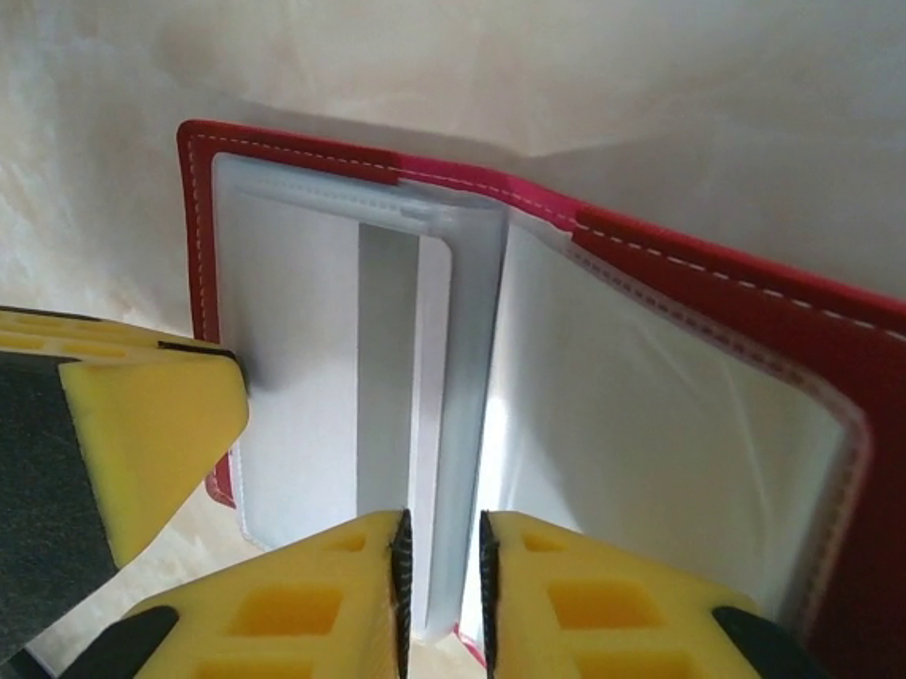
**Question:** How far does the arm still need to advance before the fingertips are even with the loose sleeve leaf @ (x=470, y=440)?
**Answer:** Looks like 2.5cm.

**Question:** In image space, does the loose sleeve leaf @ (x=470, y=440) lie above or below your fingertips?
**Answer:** The loose sleeve leaf @ (x=470, y=440) appears above the fingertips in the picture.

